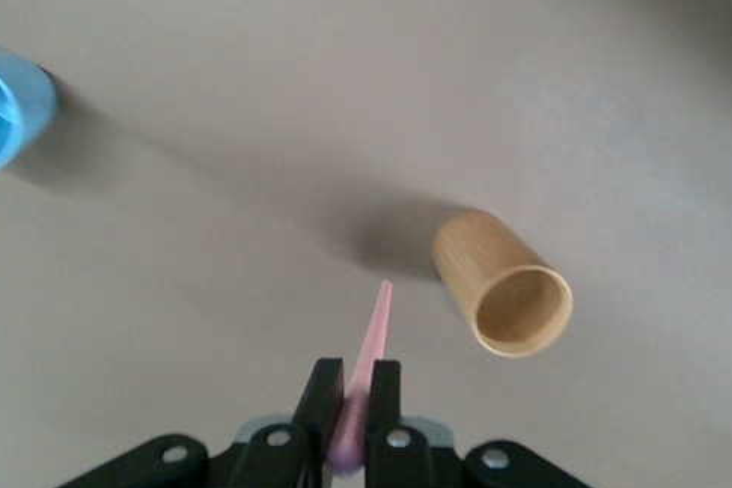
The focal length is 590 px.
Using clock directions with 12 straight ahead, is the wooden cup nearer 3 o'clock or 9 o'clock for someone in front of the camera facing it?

9 o'clock

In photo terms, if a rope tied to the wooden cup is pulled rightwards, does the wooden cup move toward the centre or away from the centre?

away from the centre

